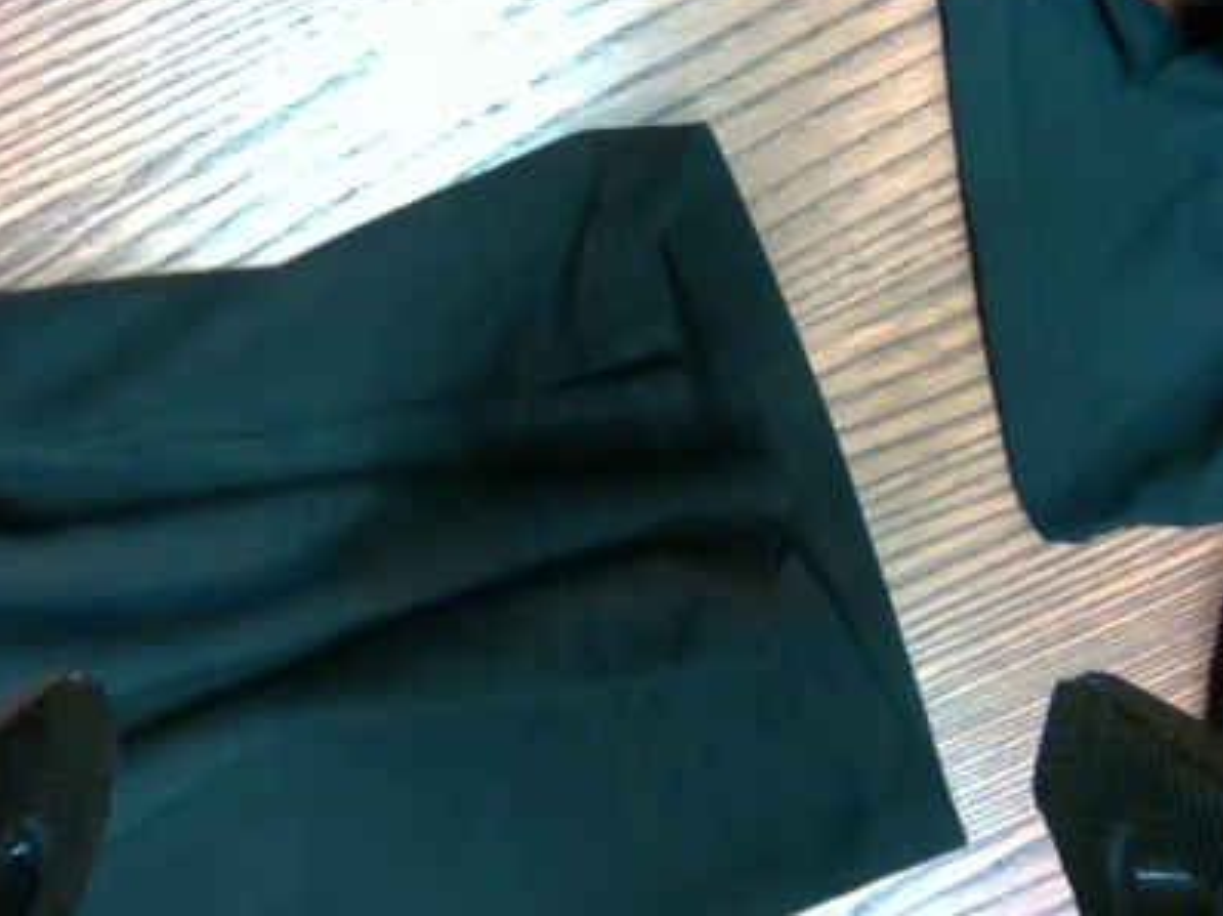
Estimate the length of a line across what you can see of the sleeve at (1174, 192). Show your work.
Actual size ≈ 14.0 cm
Edge pixels: (1148, 0), (1219, 518)
Size in pixels = √((1219 − 1148)² + (518 − 0)²) = 523 px
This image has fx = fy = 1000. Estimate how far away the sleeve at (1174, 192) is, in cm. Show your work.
Depth = focal length × actual size / size in pixels = 1000 × 14.0 / 523 = 26.8 cm
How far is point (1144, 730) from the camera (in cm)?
7.9
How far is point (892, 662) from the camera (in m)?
0.29
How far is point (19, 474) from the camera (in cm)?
26.6
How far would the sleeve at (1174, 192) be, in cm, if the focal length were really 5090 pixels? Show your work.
Depth = focal length × actual size / size in pixels = 5090 × 14.0 / 523 = 136.3 cm
